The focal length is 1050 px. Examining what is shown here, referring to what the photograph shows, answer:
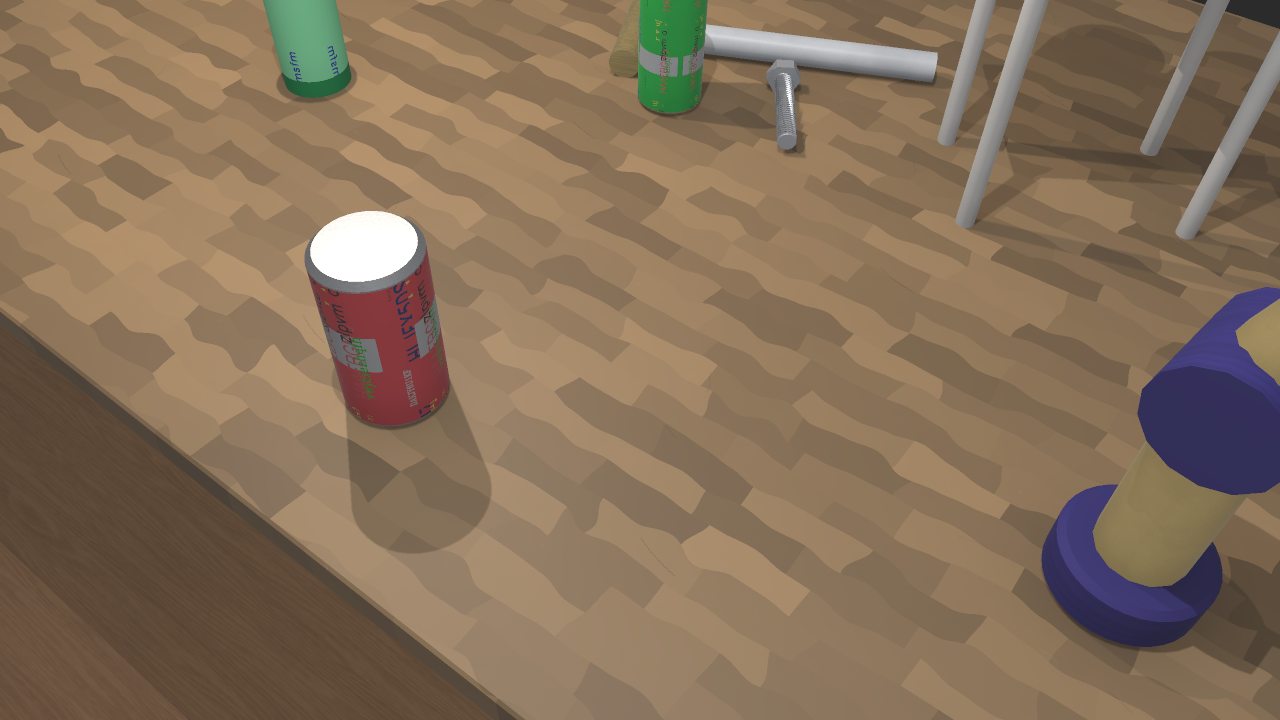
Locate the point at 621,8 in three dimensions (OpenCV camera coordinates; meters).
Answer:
(-0.017, -0.329, 0.986)

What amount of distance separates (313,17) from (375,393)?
0.37 m

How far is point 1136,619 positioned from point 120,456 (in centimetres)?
146.7

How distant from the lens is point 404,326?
588 mm

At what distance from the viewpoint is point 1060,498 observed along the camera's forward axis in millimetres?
622

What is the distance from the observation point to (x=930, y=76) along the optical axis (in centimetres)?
89.9

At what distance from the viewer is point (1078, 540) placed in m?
0.56

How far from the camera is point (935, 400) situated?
2.203 ft

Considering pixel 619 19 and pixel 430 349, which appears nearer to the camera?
pixel 430 349

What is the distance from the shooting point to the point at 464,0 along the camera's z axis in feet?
3.25

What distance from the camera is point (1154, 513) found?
1.672 feet

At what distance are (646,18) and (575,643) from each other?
0.49 meters

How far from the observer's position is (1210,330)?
46.3cm

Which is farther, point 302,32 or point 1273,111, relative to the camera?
point 1273,111

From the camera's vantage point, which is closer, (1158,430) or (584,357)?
(1158,430)

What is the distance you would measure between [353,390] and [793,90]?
45.6cm

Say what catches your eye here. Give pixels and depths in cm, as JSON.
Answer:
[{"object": "can", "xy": [379, 316], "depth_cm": 57.4}, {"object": "hammer", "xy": [785, 50], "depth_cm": 90.9}]

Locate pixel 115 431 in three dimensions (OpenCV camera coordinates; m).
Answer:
(-0.802, 0.109, 1.611)
